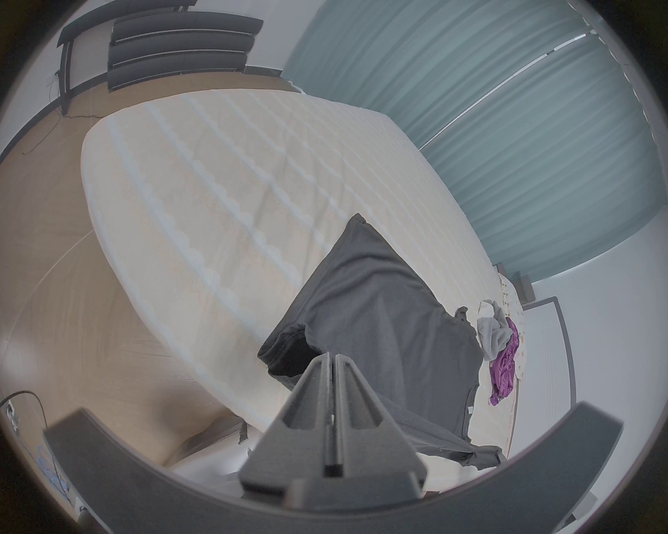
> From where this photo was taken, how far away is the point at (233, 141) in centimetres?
23.8 cm
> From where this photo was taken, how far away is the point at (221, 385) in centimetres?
14.4 cm
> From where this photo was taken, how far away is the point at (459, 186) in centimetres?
123.8 cm
